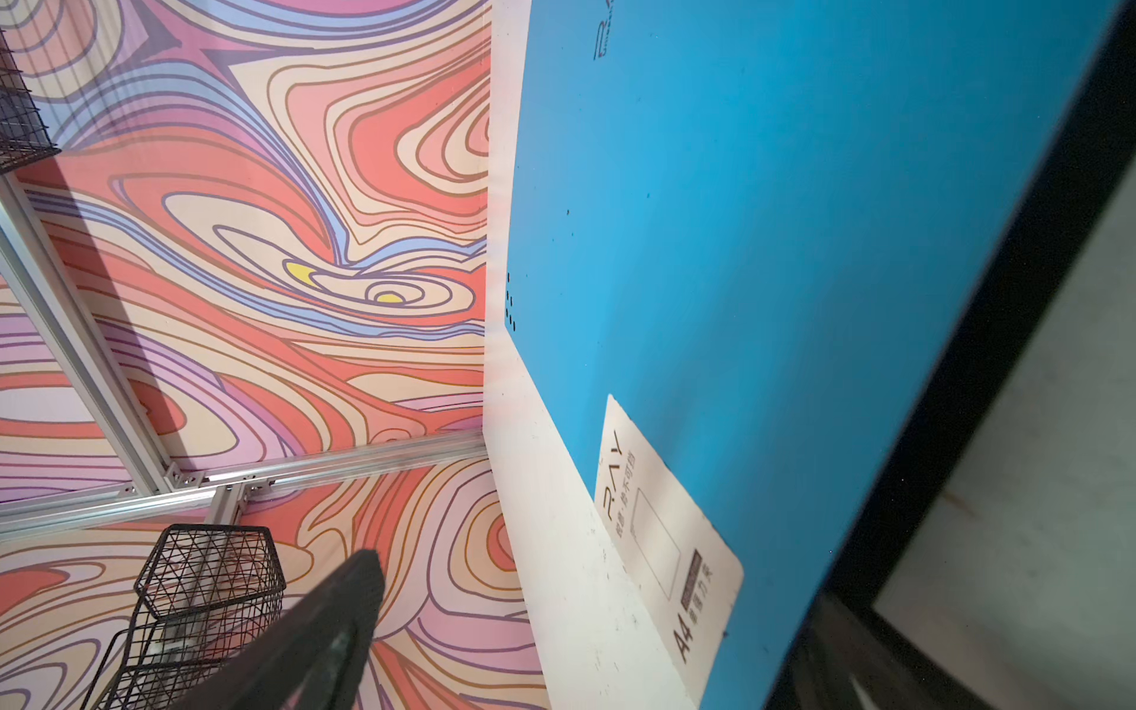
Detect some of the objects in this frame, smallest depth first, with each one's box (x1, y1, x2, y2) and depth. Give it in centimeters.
aluminium profile frame: [204, 482, 252, 525]; 60.5 cm
aluminium profile frame: [0, 430, 488, 542]; 70.8 cm

